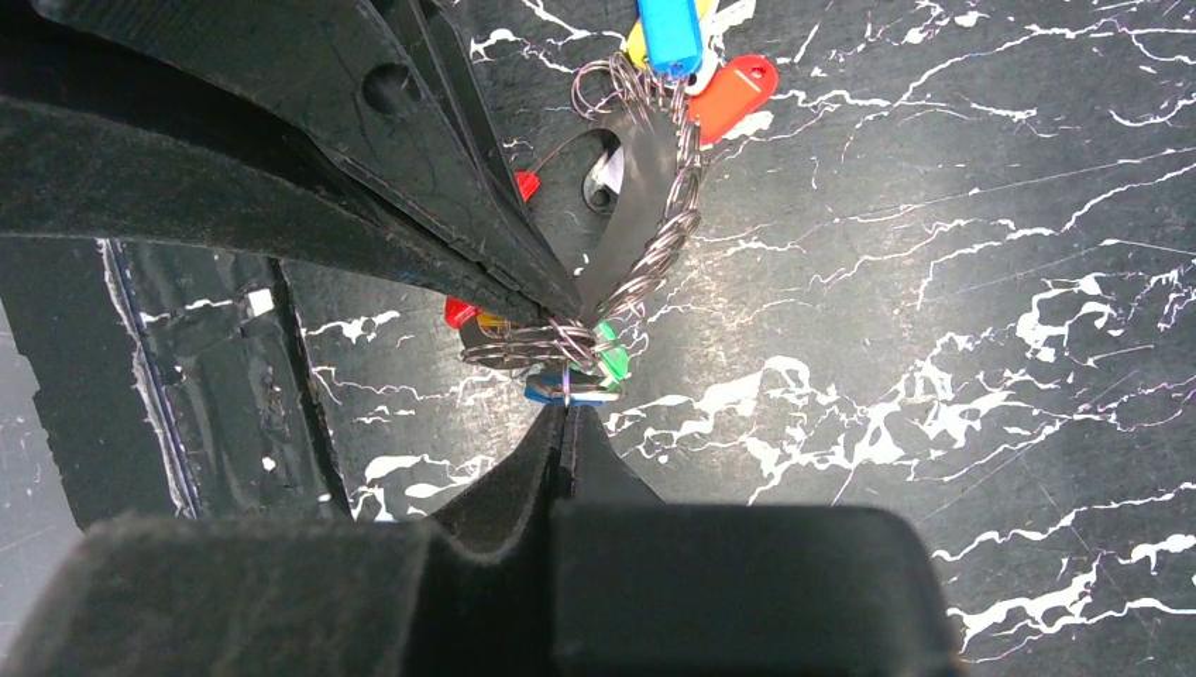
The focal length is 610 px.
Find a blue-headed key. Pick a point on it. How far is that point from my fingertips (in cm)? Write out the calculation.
Where the fingertips would meet: at (566, 417), depth ≈ 14.9 cm
Blue-headed key: at (683, 55), depth ≈ 22.9 cm
Ahead = object depth − fingertip depth = 22.9 − 14.9 = 8.0 cm
Right of the fingertips ≈ 4.0 cm
Down from the fingertips ≈ -12.6 cm
Distance = √(ahead² + right² + down²) = √(8.0² + 4.0² + (-12.6)²) = 15.5 cm
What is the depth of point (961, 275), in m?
0.262
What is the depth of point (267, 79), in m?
0.077
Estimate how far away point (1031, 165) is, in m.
0.255
